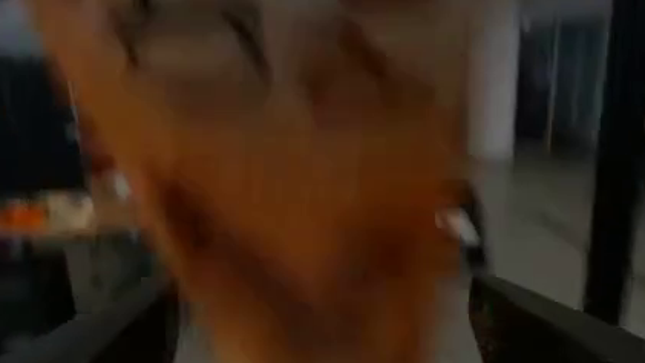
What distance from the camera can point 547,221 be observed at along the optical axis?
467.7 cm

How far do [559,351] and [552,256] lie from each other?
13.924 feet

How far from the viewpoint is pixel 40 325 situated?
2635 millimetres

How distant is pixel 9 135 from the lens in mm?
4122

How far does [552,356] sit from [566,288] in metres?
3.760

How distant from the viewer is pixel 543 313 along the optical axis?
0.283 ft

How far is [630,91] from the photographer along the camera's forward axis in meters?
0.499

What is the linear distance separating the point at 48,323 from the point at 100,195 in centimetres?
83.4

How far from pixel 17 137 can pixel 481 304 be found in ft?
15.953

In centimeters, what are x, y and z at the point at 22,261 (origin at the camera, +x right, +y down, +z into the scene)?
(-181.2, 47.8, 284.4)

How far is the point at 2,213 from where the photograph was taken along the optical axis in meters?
2.933

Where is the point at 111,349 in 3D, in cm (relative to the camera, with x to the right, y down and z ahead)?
(-3.0, 2.4, 6.8)

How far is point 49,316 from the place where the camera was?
2.742 meters

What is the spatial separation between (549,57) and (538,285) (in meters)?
3.181

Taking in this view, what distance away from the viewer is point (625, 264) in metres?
0.559

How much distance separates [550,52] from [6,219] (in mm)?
5434

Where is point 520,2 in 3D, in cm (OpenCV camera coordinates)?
(208.8, -189.4, 551.6)

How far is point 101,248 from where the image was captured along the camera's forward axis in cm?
411.9
